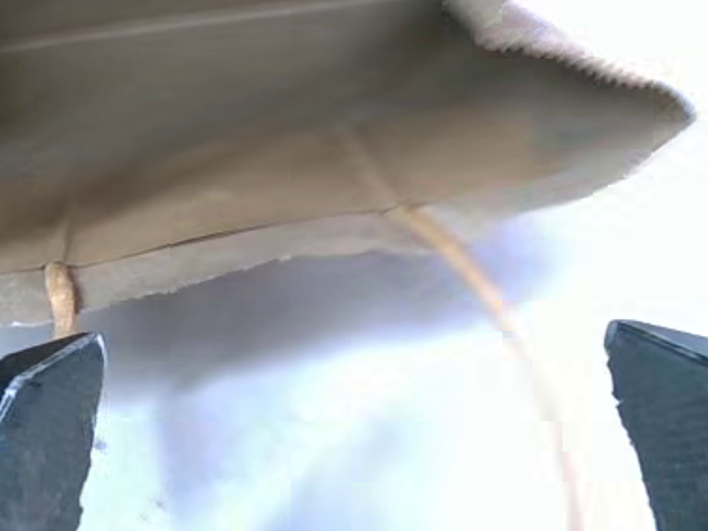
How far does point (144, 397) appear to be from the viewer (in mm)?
152

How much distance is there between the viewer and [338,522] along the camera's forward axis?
13.9cm

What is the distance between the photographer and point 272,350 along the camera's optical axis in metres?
0.161

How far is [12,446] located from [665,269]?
15.9 cm

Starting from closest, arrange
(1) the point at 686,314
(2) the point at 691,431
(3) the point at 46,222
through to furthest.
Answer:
(2) the point at 691,431 < (3) the point at 46,222 < (1) the point at 686,314

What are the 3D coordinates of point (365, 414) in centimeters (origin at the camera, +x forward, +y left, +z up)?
(15.3, -0.2, -3.1)

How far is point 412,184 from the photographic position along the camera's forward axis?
147 mm

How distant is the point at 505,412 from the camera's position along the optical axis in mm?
155

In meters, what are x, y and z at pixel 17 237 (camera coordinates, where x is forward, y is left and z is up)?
(0.122, 0.058, 0.005)

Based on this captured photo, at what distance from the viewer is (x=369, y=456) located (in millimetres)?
148

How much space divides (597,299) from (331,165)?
0.245 feet

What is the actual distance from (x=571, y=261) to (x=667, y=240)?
28mm

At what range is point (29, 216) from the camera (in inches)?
4.86

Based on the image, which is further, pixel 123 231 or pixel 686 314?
pixel 686 314

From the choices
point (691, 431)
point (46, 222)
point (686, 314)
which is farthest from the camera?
point (686, 314)

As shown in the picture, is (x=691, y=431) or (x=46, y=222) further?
(x=46, y=222)

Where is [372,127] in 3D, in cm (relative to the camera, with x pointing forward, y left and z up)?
(14.8, -0.3, 2.7)

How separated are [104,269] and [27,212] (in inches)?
0.65

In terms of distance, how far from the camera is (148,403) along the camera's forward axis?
15.1 centimetres

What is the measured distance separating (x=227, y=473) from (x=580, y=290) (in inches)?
3.60

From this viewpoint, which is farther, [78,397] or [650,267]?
[650,267]

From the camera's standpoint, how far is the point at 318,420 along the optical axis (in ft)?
0.497

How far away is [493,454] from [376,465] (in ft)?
0.077
